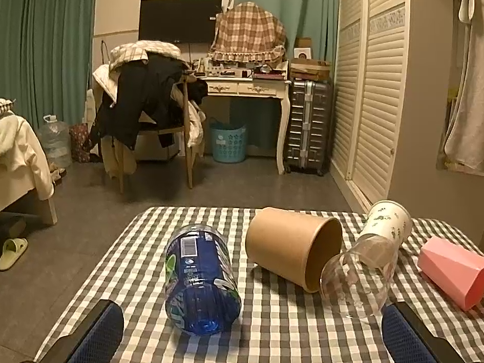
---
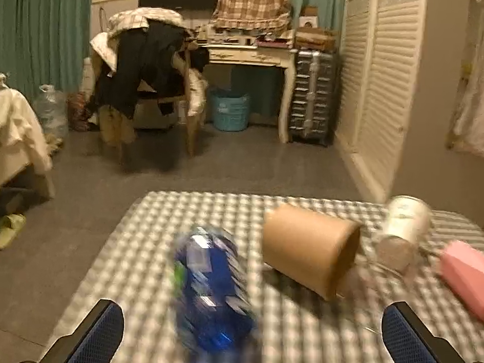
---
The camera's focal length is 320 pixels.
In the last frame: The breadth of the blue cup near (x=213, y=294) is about 5 centimetres.
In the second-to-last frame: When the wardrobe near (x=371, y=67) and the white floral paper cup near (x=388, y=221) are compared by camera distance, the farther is the wardrobe.
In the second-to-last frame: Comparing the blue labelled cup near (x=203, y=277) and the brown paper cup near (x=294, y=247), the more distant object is the brown paper cup.
